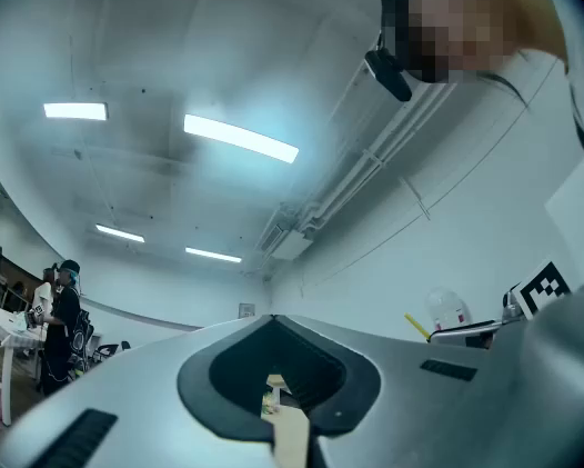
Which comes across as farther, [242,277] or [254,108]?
[242,277]

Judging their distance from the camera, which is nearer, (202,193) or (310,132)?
(310,132)

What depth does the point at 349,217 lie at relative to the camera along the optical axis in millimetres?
2733

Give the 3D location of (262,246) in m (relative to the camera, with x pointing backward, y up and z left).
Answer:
(-3.536, -0.264, 0.630)

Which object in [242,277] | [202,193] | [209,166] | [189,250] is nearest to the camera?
[209,166]

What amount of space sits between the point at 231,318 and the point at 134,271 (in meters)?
3.024

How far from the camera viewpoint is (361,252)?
234.6 cm

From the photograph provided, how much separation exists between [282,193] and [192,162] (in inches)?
65.19

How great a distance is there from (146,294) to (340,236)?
4.934 metres

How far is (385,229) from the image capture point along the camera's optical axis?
204.9 centimetres

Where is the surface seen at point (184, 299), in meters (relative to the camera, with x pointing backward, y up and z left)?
(-3.866, -1.804, 2.886)

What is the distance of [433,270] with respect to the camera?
141.1cm

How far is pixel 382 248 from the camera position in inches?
80.37

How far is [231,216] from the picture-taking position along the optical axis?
332.6 cm

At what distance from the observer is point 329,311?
2645mm

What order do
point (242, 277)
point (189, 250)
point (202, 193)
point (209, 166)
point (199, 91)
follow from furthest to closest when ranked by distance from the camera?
point (242, 277)
point (189, 250)
point (202, 193)
point (209, 166)
point (199, 91)

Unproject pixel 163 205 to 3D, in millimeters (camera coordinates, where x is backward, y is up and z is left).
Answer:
(-2865, 597, 2628)

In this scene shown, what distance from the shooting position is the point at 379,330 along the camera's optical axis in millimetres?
1772

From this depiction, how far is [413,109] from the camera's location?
1342 mm

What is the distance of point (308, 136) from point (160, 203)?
3.107 metres

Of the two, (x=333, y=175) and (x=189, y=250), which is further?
(x=189, y=250)

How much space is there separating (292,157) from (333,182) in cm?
143.6

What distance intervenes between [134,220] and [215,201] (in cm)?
233.6
